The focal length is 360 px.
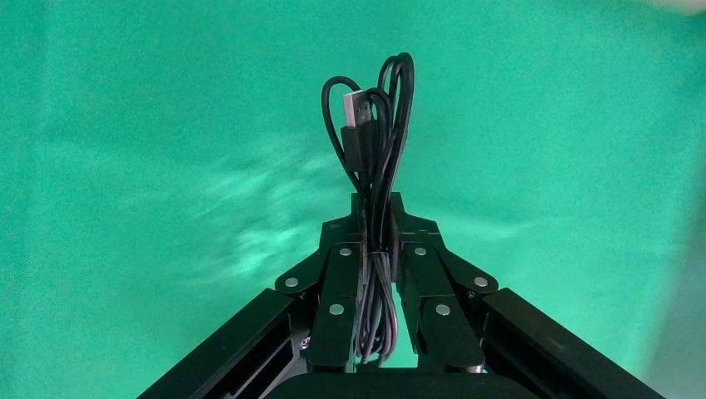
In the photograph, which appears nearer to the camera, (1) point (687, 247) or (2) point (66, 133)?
(2) point (66, 133)

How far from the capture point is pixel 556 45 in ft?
0.86

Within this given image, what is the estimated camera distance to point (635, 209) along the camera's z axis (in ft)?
0.99

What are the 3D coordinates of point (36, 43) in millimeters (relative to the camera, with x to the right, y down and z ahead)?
(-179, -90, 202)

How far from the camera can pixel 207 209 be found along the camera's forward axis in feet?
0.77

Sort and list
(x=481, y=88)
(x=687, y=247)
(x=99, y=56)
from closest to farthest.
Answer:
(x=99, y=56) < (x=481, y=88) < (x=687, y=247)

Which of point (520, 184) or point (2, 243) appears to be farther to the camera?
point (520, 184)

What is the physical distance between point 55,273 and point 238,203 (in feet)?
0.39

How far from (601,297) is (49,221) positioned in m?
0.41

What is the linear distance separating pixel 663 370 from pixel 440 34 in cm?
36.9

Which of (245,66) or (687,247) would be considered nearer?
(245,66)

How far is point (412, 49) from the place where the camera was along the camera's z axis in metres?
0.24

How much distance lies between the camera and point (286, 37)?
8.92 inches

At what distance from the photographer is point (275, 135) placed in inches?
9.29

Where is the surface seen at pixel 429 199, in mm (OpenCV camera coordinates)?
(54, -3, 265)

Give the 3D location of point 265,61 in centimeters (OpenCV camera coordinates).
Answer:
(-5.6, -8.9, 22.7)

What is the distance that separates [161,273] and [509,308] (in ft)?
0.73

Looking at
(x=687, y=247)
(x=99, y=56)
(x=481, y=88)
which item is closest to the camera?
(x=99, y=56)

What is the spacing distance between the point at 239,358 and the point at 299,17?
0.21m

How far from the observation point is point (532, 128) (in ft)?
0.88

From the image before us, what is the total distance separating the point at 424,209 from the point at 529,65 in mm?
129

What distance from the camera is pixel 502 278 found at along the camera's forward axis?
0.945 ft

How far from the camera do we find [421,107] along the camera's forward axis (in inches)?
9.87
